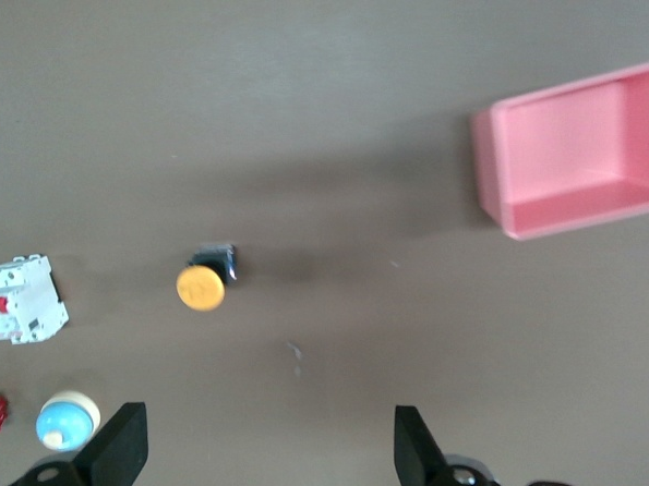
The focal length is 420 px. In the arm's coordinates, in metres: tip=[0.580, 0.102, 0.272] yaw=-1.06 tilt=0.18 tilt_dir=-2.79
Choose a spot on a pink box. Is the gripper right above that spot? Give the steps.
Pink box: pixel (568, 152)
Going straight down, the gripper lands at: (296, 244)
Gap right in the image: about 0.252 m
Gap up in the image: about 0.088 m
Image right, in the arm's axes = (cos(yaw), sin(yaw)) = (cos(-1.06), sin(-1.06)) = (0.489, -0.872)
Image up, in the arm's axes = (-sin(yaw), cos(yaw)) = (0.872, 0.489)
Move = gap right * image right + gap up * image up = 0.252 * (0.489, -0.872) + 0.088 * (0.872, 0.489) = (0.200, -0.177) m
New position = tip + move = (0.580, 0.102) + (0.200, -0.177) = (0.780, -0.075) m
Distance to move = sqrt(0.200^2 + (-0.177)^2) = 0.267 m
Lined up (within 0.02 m)? 0.267 >= 0.02, so no
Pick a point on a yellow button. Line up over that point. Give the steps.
Yellow button: pixel (203, 287)
Going straight down, the gripper lands at: (296, 244)
Gap right in the image: about -0.075 m
Gap up in the image: about -0.017 m
Image right, in the arm's axes = (cos(yaw), sin(yaw)) = (cos(-1.06), sin(-1.06)) = (0.489, -0.872)
Image up, in the arm's axes = (-sin(yaw), cos(yaw)) = (0.872, 0.489)
Move = gap right * image right + gap up * image up = -0.075 * (0.489, -0.872) + (-0.017) * (0.872, 0.489) = (-0.051, 0.057) m
New position = tip + move = (0.580, 0.102) + (-0.051, 0.057) = (0.529, 0.159) m
Distance to move = sqrt((-0.051)^2 + 0.057^2) = 0.076 m
Lined up to begin with (within 0.02 m)? 0.076 >= 0.02, so no
